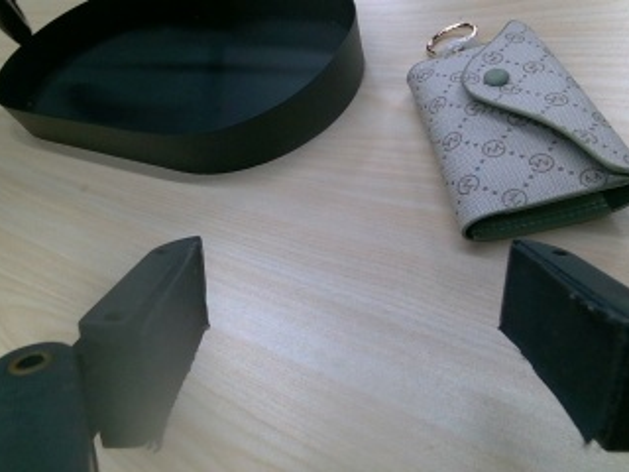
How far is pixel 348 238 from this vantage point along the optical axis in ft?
0.612

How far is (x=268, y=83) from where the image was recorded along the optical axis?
0.268m

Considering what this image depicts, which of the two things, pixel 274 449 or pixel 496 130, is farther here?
pixel 496 130

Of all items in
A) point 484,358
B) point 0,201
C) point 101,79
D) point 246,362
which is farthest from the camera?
point 101,79

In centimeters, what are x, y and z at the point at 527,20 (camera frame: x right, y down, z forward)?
(12.2, -12.3, 24.2)

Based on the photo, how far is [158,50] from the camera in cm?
33.8

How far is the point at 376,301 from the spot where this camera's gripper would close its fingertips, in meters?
0.059

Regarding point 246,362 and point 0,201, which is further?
point 0,201

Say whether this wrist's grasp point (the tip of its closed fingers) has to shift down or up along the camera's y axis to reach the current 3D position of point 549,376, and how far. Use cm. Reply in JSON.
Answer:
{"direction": "down", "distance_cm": 2.1}

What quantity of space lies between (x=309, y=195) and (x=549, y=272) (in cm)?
13.8

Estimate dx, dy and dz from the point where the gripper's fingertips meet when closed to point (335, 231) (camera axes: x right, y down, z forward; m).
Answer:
(0.000, -0.009, 0.079)

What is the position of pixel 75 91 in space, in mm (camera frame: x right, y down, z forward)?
(-189, -115, 337)

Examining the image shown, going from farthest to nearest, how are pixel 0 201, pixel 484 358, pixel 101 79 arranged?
1. pixel 101 79
2. pixel 0 201
3. pixel 484 358

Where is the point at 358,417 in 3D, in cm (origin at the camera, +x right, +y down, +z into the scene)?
(1.5, 6.1, 14.4)

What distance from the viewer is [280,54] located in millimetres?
283

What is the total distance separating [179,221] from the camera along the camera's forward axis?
221 millimetres

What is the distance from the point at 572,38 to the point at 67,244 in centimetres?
29.3

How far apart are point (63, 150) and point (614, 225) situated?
318 mm

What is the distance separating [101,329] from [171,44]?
33.0 centimetres

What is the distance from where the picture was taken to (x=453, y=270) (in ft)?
0.542

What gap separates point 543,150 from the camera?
0.160 meters

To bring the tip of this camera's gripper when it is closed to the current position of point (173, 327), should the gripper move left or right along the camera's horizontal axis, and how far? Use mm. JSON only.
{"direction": "left", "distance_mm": 35}

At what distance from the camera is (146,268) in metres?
0.081

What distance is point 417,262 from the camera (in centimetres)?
17.1

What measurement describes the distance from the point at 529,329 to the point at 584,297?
2.0 cm

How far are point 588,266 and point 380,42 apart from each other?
0.741 feet
